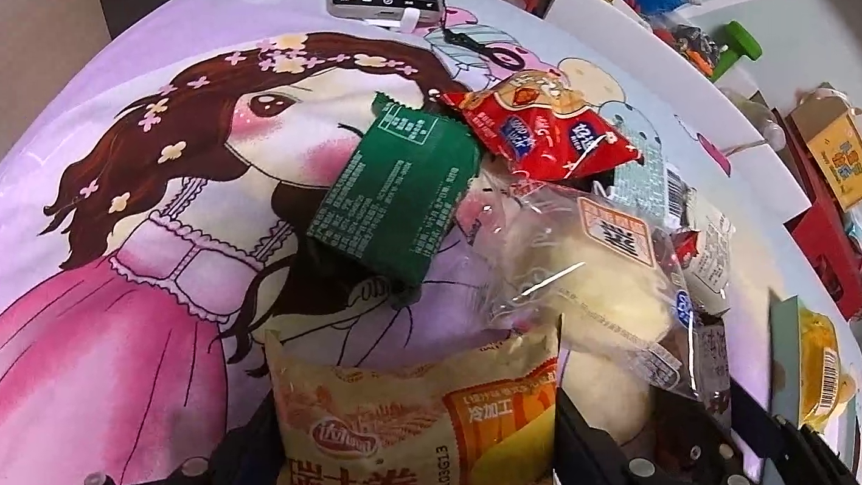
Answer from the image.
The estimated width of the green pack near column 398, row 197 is 4.2 cm.
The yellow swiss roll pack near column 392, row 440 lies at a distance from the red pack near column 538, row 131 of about 12.5 cm.
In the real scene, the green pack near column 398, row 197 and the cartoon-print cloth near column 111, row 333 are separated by 11.8 cm, point to point.
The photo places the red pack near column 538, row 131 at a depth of 13.4 cm.
